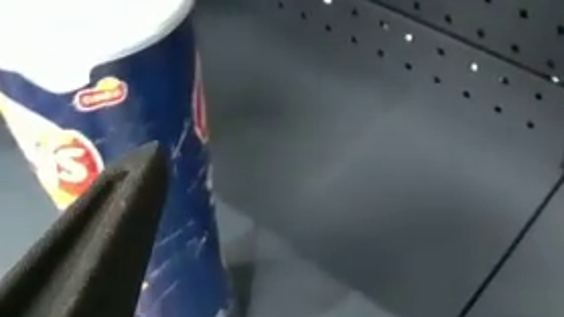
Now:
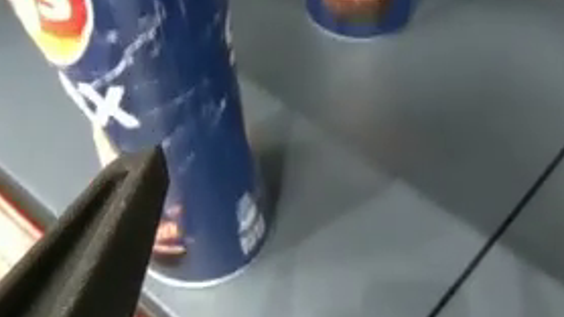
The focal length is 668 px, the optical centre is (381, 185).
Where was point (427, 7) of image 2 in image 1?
[380, 130]
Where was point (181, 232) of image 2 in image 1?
out of view
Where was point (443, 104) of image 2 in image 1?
[395, 219]
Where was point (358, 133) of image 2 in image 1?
[319, 246]
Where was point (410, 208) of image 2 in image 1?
[367, 315]
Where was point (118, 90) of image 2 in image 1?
hidden
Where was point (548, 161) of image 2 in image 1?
[489, 269]
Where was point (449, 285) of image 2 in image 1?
out of view
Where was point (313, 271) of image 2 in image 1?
out of view
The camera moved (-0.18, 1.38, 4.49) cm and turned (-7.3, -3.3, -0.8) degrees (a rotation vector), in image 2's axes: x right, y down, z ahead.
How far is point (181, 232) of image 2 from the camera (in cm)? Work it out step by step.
In image 1: out of view, so can't triangulate
Depth ≈ 26.7 cm
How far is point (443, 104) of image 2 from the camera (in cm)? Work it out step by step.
In image 1: (395, 219)
Lens distortion: small
Corrected for the turn = (395, 219) rotated by (7.3, 3.3, 0.8) degrees = (434, 134)
Disparity in y = 134 − 104 = 30 px
Pixels from centre = 134 − 185 = -51 px
Depth = (focal length × move down − pixels from centre × move ahead) / disparity = (668 × 1.38 − (-51) × 4.49) / 30 = (921.84 − (-228.99)) / 30 = 1150.83 / 30 = 38.4 cm
